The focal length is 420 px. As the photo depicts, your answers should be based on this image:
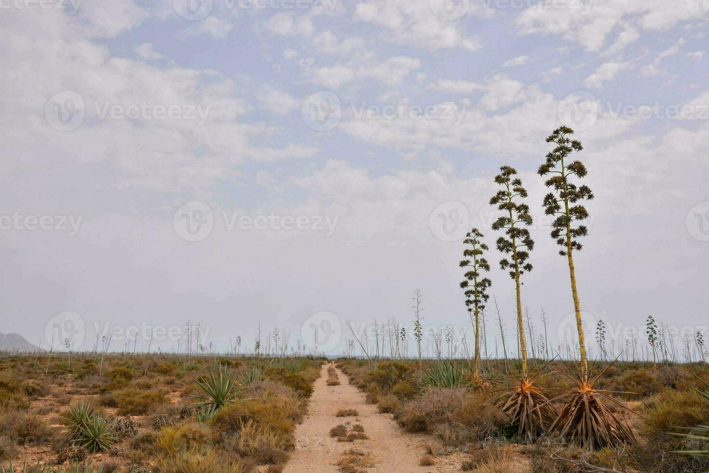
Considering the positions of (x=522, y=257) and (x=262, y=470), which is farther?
(x=522, y=257)

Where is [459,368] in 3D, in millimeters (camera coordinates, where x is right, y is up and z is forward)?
(5023, -6264, 19984)

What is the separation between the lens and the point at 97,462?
10070 mm

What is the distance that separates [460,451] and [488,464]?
2.14 meters

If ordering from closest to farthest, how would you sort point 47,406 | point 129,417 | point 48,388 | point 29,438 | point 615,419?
point 615,419 < point 29,438 < point 129,417 < point 47,406 < point 48,388

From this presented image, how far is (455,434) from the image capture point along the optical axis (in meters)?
11.6

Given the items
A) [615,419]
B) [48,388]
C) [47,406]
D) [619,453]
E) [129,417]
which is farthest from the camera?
[48,388]

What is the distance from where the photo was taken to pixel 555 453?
27.4 feet

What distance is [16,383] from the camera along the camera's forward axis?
19906 millimetres

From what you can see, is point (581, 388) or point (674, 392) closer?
point (581, 388)

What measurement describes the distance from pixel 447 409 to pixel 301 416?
19.2 feet

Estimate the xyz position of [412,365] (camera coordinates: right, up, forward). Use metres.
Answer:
(4.58, -10.16, 33.03)

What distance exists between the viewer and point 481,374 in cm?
1981

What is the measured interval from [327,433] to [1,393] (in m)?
13.6

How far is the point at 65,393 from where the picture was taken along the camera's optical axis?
21703mm

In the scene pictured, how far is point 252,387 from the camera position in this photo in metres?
17.7

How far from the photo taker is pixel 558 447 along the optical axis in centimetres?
930

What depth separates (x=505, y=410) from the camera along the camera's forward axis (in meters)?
11.3

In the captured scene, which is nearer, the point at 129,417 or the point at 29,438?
the point at 29,438

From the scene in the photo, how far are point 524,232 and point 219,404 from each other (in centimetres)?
1171

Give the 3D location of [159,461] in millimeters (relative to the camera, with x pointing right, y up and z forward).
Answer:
(-4058, -4691, 8742)

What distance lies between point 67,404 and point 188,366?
21416 mm

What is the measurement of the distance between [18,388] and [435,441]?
19084 mm
